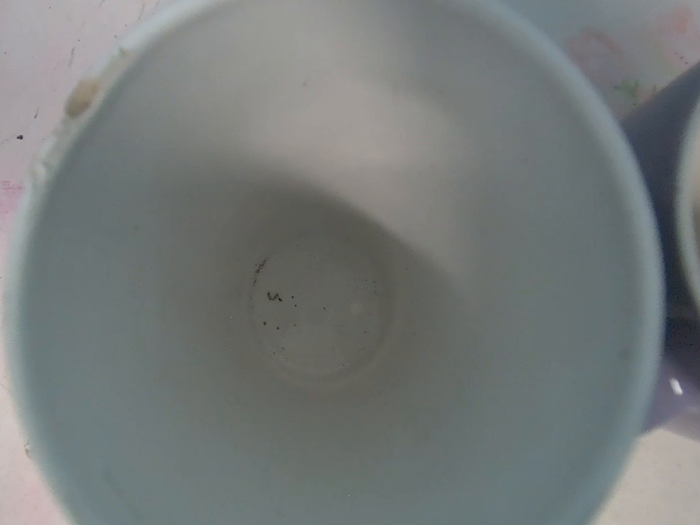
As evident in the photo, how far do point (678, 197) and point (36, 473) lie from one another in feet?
0.726

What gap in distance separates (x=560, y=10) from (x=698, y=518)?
0.194 metres

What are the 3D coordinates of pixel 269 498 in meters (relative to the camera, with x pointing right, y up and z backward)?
(-0.019, -0.049, -0.082)

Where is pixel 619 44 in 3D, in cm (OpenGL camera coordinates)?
(11.4, 8.8, -17.5)

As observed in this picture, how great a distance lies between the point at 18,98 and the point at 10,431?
14.8 centimetres

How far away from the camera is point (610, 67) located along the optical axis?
0.568 ft

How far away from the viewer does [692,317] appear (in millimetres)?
69

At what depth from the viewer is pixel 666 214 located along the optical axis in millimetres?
67

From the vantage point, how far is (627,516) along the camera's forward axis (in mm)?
146

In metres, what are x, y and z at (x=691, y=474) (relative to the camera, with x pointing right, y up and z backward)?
(0.122, -0.071, -0.149)

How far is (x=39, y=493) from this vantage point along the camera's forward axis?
0.471 feet

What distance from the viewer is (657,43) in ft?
0.575

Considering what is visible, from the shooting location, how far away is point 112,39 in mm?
175

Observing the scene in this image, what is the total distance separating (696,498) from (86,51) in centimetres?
31.2

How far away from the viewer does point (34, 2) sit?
0.582 feet

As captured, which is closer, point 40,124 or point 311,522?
point 311,522

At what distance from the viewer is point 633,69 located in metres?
0.173

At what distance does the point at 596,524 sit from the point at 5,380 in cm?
24.4

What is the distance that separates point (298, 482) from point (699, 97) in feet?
0.345
